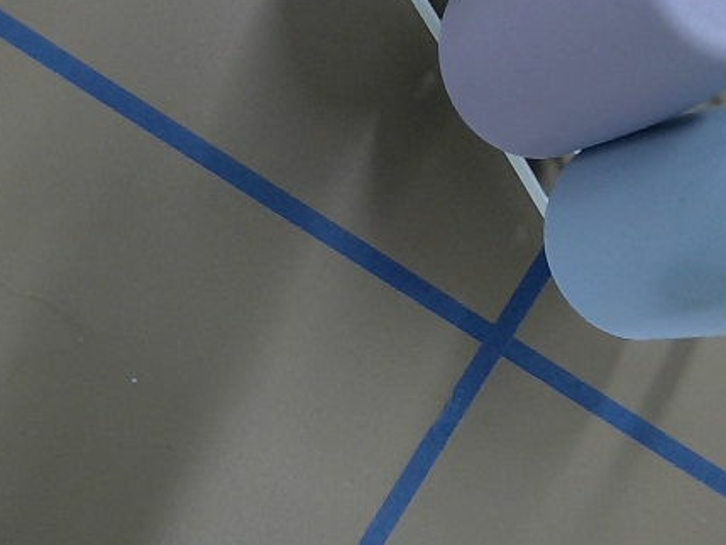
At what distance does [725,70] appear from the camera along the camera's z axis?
7.97 inches

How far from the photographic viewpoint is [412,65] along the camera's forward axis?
1.121 ft

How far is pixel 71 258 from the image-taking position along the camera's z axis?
329 mm

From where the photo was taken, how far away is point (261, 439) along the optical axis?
1.108 ft

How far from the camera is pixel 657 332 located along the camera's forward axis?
0.25 m

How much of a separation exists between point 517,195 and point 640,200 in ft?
0.37

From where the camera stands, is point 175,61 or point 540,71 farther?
point 175,61

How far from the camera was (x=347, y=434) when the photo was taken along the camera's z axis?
0.34m

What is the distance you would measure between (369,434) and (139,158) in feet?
0.51

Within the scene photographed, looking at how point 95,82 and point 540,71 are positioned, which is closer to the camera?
point 540,71

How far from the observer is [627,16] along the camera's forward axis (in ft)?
0.67

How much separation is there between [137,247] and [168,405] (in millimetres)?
68

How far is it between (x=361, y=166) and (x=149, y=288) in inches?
4.13

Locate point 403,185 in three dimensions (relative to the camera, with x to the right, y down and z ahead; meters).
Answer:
(0.018, -0.038, 0.342)

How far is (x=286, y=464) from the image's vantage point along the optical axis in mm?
339

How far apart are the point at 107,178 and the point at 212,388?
0.10 m

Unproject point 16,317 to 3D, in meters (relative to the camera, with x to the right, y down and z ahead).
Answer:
(-0.146, 0.019, 0.327)

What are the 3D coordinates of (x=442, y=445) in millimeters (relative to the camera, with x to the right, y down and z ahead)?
(35, 76, 346)

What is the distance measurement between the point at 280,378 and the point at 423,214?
3.75 inches

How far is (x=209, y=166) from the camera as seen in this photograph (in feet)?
1.10
